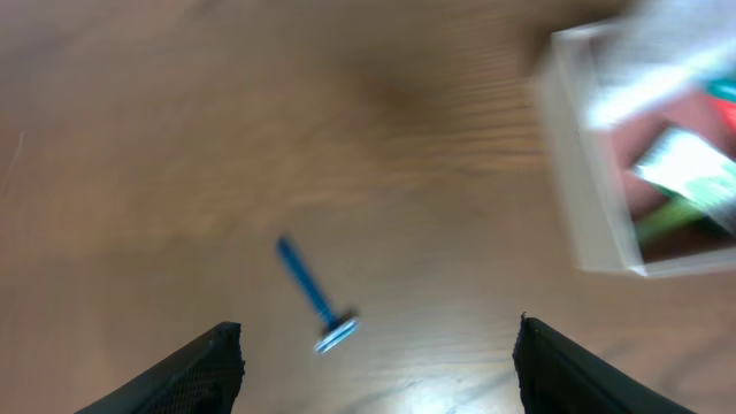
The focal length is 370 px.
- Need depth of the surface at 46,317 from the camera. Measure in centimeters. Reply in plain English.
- The camera is separated from the surface at 46,317 by 39.6 centimeters.
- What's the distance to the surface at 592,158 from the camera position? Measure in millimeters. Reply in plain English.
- Looking through the camera, the surface at 592,158 is about 297 millimeters away.
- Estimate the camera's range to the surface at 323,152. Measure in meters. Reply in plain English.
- The surface at 323,152 appears at a camera distance of 0.389 meters.
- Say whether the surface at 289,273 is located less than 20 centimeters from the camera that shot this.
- no
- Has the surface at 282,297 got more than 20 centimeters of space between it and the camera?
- yes
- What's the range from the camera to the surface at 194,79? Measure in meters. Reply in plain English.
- Measured from the camera, the surface at 194,79 is 0.414 meters away.
